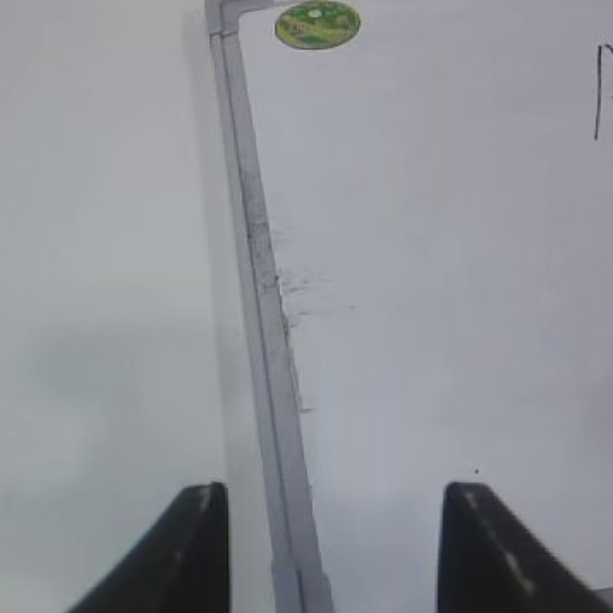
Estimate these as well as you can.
Prompt: Find: distance between gripper tips and the board @ (x=268, y=282). [centimeters]
Response: 30.6 cm

